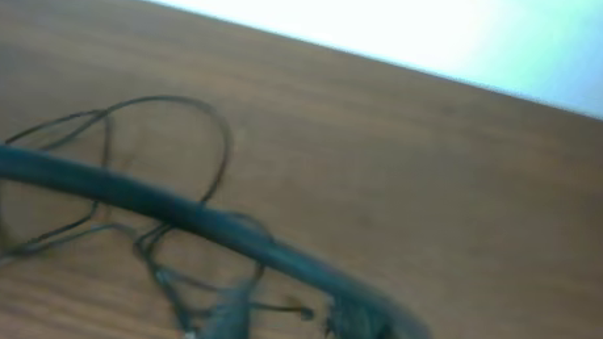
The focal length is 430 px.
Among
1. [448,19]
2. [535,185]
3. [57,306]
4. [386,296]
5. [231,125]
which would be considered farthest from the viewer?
[448,19]

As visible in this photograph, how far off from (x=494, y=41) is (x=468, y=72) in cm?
5.6

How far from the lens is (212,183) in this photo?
0.404 m

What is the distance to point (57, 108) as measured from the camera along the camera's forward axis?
0.422m

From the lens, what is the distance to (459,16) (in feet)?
1.724

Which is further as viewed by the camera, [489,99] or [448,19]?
[489,99]

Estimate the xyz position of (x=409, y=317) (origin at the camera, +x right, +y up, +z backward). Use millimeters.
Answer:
(89, -122, -361)

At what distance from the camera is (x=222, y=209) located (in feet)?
1.276

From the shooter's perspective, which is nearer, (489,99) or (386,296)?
(386,296)

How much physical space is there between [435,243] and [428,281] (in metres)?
0.042

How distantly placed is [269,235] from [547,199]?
321 mm

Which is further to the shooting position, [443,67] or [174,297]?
[443,67]

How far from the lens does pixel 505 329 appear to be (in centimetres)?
37.2

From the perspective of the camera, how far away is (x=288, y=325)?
337 millimetres

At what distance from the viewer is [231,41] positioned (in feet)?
1.800

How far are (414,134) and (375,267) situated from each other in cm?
18.9

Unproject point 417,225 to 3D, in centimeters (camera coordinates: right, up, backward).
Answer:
(11.3, -5.4, -42.3)

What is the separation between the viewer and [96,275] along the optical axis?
1.082 feet

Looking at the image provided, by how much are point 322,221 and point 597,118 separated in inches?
18.44

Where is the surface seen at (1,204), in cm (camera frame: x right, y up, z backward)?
(-24.7, -2.9, -34.9)

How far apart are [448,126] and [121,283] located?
40.1 centimetres

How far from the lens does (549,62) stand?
556 mm

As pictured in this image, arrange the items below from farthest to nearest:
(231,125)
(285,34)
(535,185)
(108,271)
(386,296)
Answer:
(285,34), (535,185), (231,125), (386,296), (108,271)
